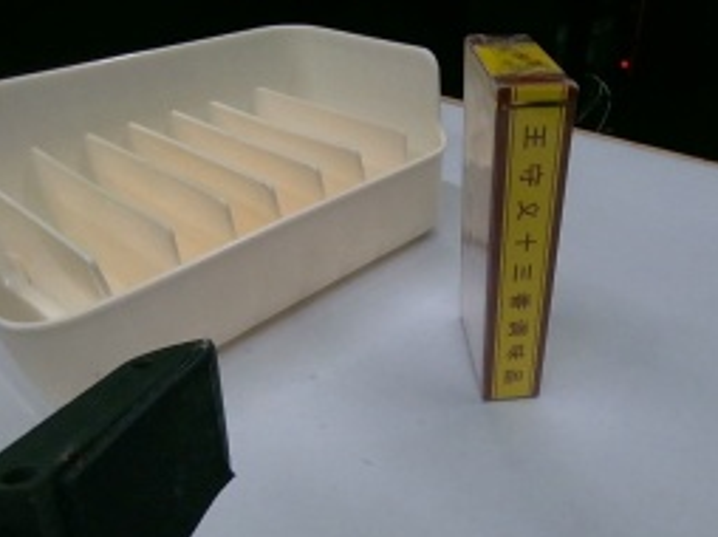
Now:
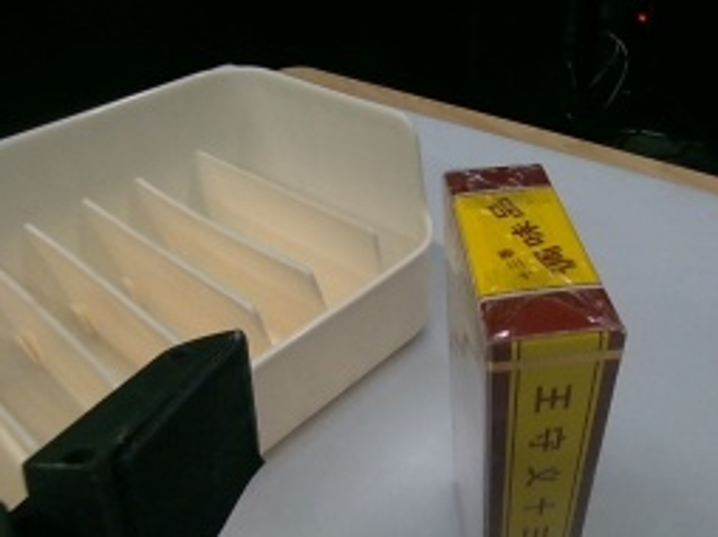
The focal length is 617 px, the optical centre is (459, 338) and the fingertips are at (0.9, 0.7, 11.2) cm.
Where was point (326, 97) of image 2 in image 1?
[365, 43]
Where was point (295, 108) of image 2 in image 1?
[341, 56]
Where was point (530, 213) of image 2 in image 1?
[523, 51]
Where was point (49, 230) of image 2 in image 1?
[112, 138]
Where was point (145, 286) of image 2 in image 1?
[198, 176]
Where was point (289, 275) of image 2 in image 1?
[333, 160]
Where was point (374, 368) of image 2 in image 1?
[394, 252]
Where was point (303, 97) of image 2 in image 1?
[347, 45]
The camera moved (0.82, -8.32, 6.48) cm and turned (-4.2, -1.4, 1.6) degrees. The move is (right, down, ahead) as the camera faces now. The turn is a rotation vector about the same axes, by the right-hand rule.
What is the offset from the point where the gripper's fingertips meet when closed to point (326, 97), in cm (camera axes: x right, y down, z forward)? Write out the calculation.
Same point in image 1: (365, 43)
Lens distortion: small
Corrected for the turn = (365, 43) rotated by (4.2, 1.4, -1.6) degrees = (368, -11)
Parallax in y = -11 - 97 = -108 px
Pixels from centre = -11 - 338 = -349 px
Depth = (focal length * move down - pixels from centre * move ahead) / parallax = (617 * (-8.32) - (-349) * 6.48) / (-108) = (-5133.44 - (-2261.52)) / (-108) = -2871.92 / (-108) = 26.6 cm
Right of the camera = (x - centre x) * depth / focal length = (326 - 459) * 26.6 / 617 = -5.7 cm
Down from the camera = (y - centre y) * depth / focal length = (97 - 338) * 26.6 / 617 = -10.4 cm
From the fingertips = (right, down, depth) - fingertips = (-5.7, -10.4, 26.6) - (0.9, 0.7, 11.2) = (-6.6, -11.1, 15.4) cm
Between the fingers? no
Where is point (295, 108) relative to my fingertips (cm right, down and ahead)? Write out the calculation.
Same point in image 1: (341, 56)
Lens distortion: small
Corrected for the turn = (341, 56) rotated by (4.2, 1.4, -1.6) degrees = (344, 4)
Parallax in y = 4 - 108 = -104 px
Pixels from centre = 4 - 338 = -334 px
Depth = (focal length * move down - pixels from centre * move ahead) / parallax = (617 * (-8.32) - (-334) * 6.48) / (-104) = (-5133.44 - (-2164.32)) / (-104) = -2969.12 / (-104) = 28.5 cm
Right of the camera = (x - centre x) * depth / focal length = (295 - 459) * 28.5 / 617 = -7.6 cm
Down from the camera = (y - centre y) * depth / focal length = (108 - 338) * 28.5 / 617 = -10.6 cm
From the fingertips = (right, down, depth) - fingertips = (-7.6, -10.6, 28.5) - (0.9, 0.7, 11.2) = (-8.5, -11.3, 17.3) cm
Between the fingers? no
